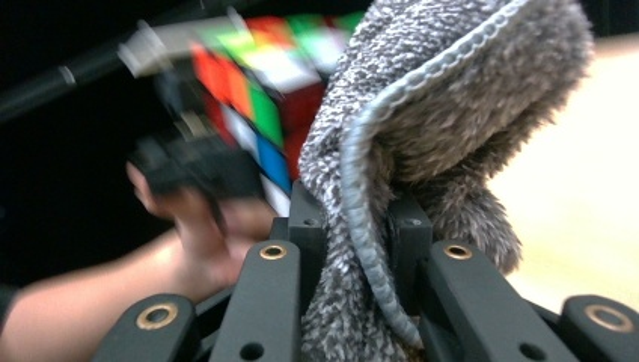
In the real scene, the spot at <547, 17> and the cloth located at <451, 113> are separated by 2.8 cm, point to point.
Going straight from the spot at <403, 228> to the spot at <424, 199> covers 2.4 cm.
The distance of the spot at <366, 278> from the spot at <576, 239> is about 23.0 cm.
From the lens, the cloth located at <451, 113> is about 7.6 cm away.
The vector from the spot at <401, 92> to the spot at <463, 285> has a length of 4.1 cm.
The picture puts the spot at <401, 92> at a depth of 7.2 cm.
Looking at the spot at <424, 199> and the spot at <547, 17>, the one further back is the spot at <424, 199>.
The spot at <403, 228> sits 7.3 cm from the camera.
